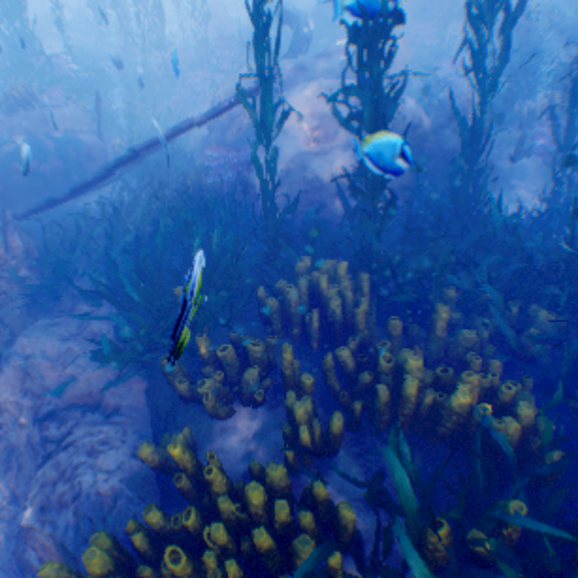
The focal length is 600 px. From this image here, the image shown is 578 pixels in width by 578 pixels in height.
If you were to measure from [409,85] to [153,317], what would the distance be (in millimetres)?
11582

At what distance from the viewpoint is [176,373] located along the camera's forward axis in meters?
6.03

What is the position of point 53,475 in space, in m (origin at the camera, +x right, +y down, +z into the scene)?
(-2.40, 1.90, 5.83)

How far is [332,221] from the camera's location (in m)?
10.1

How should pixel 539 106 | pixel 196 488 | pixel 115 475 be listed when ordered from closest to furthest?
1. pixel 196 488
2. pixel 115 475
3. pixel 539 106

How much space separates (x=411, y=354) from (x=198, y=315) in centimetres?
255

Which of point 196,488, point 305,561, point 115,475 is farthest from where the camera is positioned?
point 115,475

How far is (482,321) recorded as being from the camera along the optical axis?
6409 mm

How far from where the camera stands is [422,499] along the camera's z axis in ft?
14.4

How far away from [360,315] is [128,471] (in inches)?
107

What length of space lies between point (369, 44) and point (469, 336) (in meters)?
3.01

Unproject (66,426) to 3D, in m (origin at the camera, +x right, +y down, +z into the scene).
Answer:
(-2.58, 1.59, 6.66)

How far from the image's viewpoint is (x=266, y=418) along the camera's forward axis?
18.2ft

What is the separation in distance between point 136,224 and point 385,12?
6599 millimetres

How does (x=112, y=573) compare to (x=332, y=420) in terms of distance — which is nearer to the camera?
(x=112, y=573)

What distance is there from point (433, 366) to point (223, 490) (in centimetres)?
270

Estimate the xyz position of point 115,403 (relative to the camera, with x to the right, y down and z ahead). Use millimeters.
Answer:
(-2105, 1392, 7017)

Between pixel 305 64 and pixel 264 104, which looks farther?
pixel 305 64

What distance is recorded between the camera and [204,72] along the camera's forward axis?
64.7 ft

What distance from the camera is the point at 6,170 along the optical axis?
1161 cm

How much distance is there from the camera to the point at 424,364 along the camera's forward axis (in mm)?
6096

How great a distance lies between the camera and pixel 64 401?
7.27 metres

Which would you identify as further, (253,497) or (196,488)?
(196,488)
